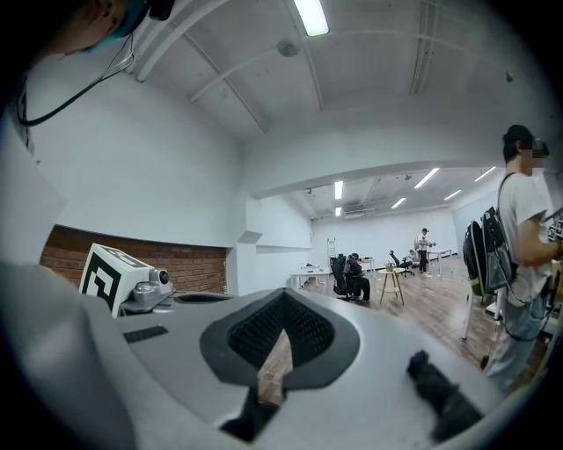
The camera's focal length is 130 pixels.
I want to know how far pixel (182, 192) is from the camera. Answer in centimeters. approximately 105.2 centimeters
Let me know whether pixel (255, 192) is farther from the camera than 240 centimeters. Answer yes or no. no
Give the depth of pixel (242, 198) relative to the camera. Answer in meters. approximately 1.703 meters
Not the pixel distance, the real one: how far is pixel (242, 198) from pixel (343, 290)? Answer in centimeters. approximately 270.7 centimeters
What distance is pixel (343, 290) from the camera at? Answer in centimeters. approximately 257.0 centimeters
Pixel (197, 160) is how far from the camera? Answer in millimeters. approximately 1219 millimeters
